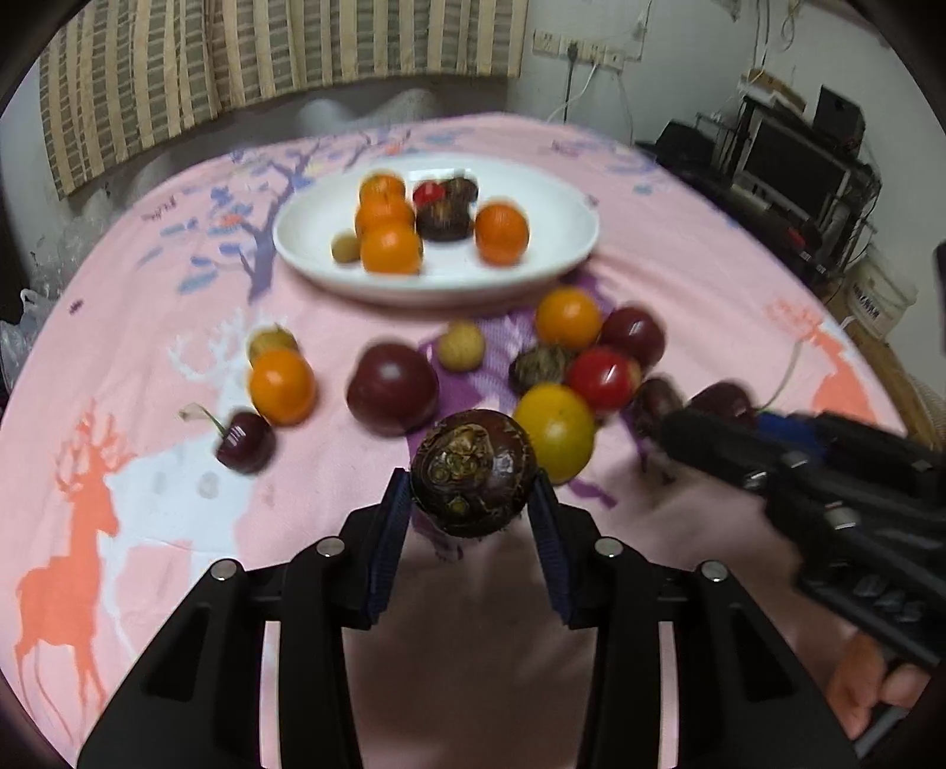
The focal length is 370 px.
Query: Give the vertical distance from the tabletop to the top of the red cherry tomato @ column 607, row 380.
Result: Roughly 37 mm
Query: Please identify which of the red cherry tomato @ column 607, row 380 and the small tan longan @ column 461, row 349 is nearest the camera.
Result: The red cherry tomato
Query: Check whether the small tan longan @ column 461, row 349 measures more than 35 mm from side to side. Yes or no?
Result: No
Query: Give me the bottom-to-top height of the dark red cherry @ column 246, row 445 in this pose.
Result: Roughly 21 mm
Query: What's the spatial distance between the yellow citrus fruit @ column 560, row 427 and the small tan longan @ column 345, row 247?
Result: Roughly 188 mm
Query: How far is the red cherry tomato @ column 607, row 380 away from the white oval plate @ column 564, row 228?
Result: Roughly 184 mm
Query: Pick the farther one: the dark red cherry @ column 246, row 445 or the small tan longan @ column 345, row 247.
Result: The small tan longan
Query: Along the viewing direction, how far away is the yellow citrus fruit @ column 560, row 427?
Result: Roughly 138 mm
